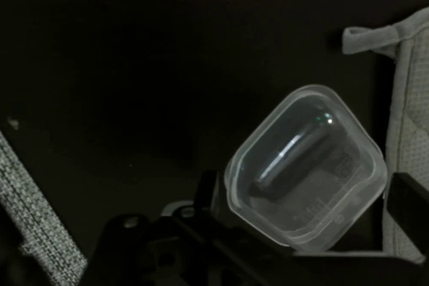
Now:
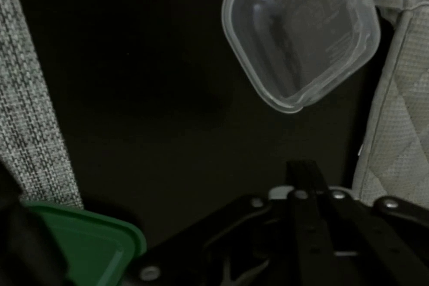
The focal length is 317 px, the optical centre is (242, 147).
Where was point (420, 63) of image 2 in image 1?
out of view
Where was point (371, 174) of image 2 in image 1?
hidden
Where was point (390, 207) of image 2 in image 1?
on the gripper
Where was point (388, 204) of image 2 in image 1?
on the gripper
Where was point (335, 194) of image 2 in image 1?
on the gripper
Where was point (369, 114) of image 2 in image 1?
[386, 157]
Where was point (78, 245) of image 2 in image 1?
out of view
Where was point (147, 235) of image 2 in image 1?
out of view
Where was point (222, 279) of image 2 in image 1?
on the gripper
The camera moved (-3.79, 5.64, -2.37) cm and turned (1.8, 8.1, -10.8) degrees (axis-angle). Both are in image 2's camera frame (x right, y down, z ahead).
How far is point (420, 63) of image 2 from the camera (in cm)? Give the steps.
In image 1: out of view, so can't triangulate
Depth by eye ≈ 24.7 cm
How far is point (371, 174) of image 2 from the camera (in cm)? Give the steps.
In image 1: hidden, so can't triangulate
Depth by eye ≈ 27.9 cm
